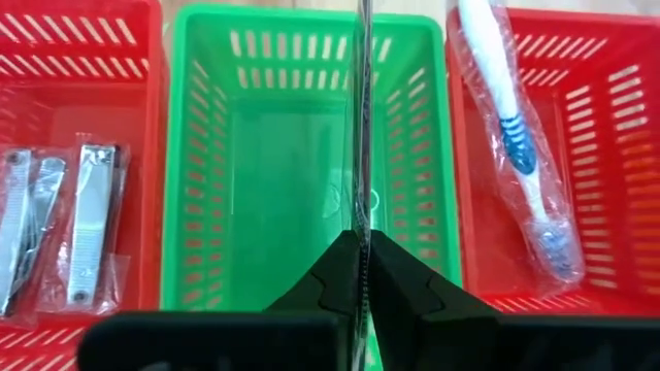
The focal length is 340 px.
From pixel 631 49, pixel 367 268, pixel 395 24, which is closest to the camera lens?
pixel 367 268

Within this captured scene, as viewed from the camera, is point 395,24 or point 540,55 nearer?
point 395,24

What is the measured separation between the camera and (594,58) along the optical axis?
180 mm

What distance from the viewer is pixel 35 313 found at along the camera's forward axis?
0.512 feet

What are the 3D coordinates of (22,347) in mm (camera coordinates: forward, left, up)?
(140, 129, -68)

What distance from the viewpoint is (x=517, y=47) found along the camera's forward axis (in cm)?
17.4

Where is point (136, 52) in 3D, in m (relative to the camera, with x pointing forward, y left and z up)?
(0.160, 0.093, 0.065)

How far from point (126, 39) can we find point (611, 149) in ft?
0.836

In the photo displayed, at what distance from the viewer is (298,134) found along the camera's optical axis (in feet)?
0.622

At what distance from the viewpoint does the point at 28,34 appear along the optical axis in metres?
0.147

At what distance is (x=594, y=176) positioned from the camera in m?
0.191

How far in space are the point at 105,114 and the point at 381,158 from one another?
0.499 feet

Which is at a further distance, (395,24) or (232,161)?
(232,161)

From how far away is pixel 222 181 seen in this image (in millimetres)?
172

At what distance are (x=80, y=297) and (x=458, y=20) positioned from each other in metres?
0.218

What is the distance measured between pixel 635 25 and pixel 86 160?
0.274 meters

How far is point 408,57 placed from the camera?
6.34 inches

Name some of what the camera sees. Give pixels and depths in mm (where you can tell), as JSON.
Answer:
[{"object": "green basket", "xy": [308, 155], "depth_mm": 189}, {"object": "dark flat strip", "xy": [362, 123]}, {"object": "wrapped toothbrush", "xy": [516, 134], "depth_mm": 161}]
